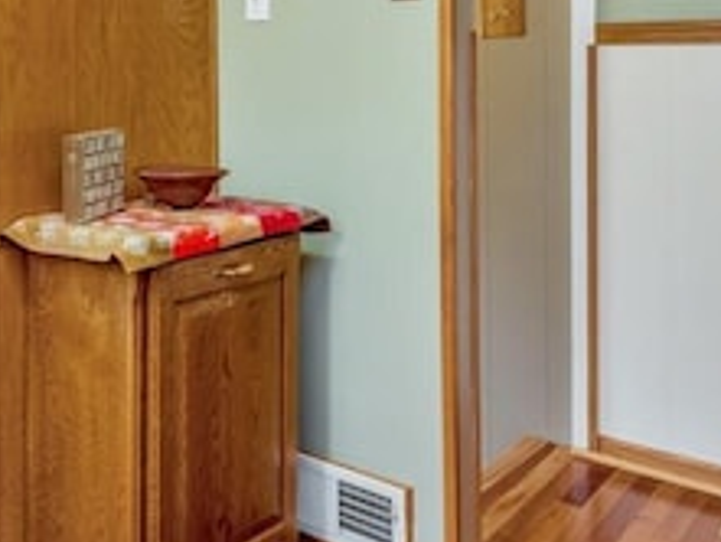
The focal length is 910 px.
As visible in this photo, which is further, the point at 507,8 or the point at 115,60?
the point at 507,8

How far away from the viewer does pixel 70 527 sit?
1.89 meters

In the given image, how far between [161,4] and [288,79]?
37 cm

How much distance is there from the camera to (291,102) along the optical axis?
230 centimetres

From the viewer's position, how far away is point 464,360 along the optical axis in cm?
222

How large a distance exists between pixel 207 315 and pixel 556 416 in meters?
1.64

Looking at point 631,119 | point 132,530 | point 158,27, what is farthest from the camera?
point 631,119

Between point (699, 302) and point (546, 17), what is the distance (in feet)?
3.09

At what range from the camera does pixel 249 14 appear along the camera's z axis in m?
2.32

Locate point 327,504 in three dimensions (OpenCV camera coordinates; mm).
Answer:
(-103, 562, 2368)

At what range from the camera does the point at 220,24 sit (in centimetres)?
238

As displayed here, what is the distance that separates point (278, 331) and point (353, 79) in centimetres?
62

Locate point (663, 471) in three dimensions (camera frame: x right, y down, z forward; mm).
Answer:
(824, 564, 3103)

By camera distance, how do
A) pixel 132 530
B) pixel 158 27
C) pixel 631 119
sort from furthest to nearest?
pixel 631 119, pixel 158 27, pixel 132 530

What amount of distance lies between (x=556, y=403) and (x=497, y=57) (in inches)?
43.4

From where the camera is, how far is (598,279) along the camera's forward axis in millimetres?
3147

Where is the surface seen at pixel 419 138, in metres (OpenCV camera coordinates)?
(0.12, -0.30, 2.14)

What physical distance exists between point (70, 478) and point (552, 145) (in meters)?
1.88

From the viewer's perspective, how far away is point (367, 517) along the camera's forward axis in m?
2.32

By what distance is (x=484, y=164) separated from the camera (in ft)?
9.62

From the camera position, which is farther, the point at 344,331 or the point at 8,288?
the point at 344,331

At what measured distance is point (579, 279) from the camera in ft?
10.3
